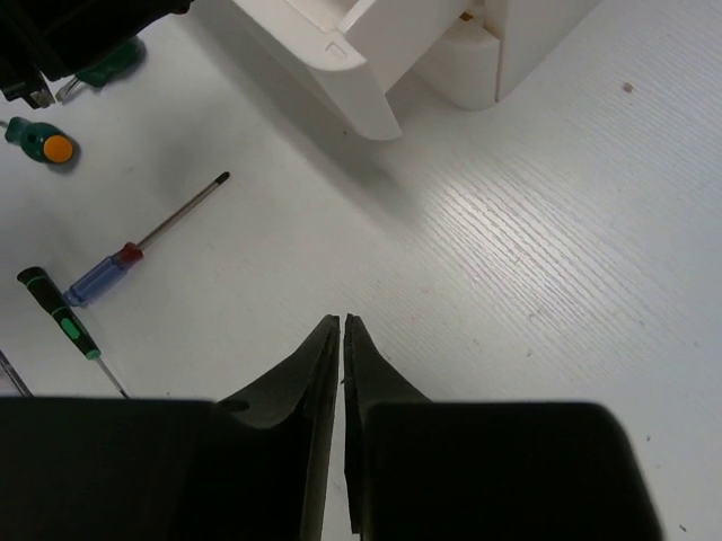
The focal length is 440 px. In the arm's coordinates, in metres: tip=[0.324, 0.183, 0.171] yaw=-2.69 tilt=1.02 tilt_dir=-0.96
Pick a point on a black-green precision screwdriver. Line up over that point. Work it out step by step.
Black-green precision screwdriver: pixel (34, 276)
Going straight down, the gripper lands at: (409, 326)
Gap right in the image ≈ -0.317 m
Gap up in the image ≈ 0.039 m
Image right, in the arm's axes = (cos(yaw), sin(yaw)) = (cos(-2.69), sin(-2.69)) = (-0.900, -0.436)
Image up, in the arm's axes = (-sin(yaw), cos(yaw)) = (0.436, -0.900)
Move = gap right · image right + gap up · image up = -0.317 · (-0.900, -0.436) + 0.039 · (0.436, -0.900) = (0.302, 0.103) m
Target = tip + move = (0.324, 0.183) + (0.302, 0.103) = (0.626, 0.286) m
Length of the move = √(0.302² + 0.103²) = 0.319 m
Already lined up (within 0.02 m)? 0.319 ≥ 0.02, so no
